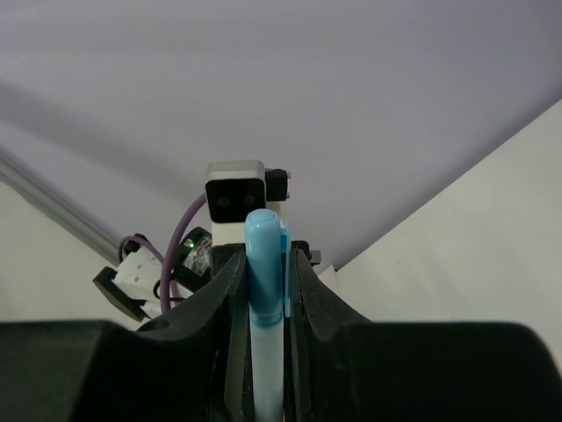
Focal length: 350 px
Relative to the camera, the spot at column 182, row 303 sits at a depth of 3.6 inches.
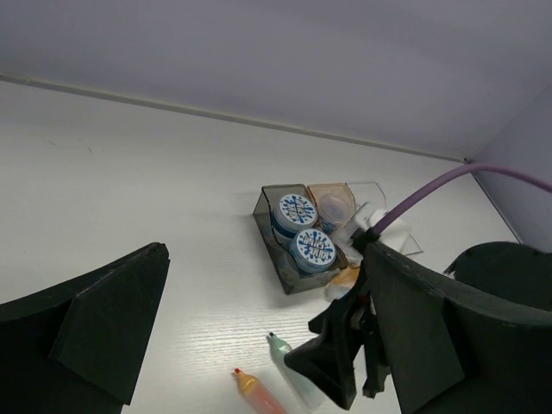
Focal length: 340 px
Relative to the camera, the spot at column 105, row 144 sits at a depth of 21.4 inches.
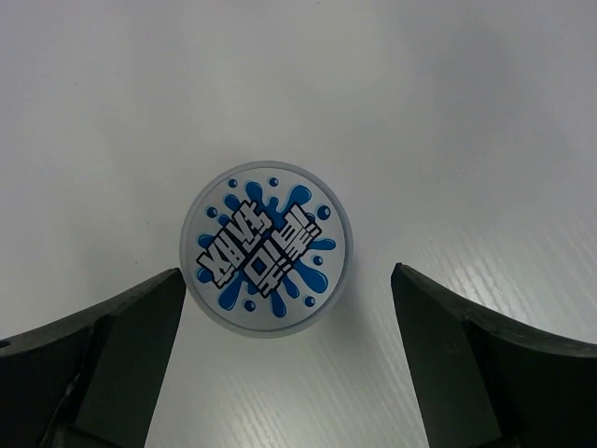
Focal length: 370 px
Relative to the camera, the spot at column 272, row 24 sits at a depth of 8.4 inches.
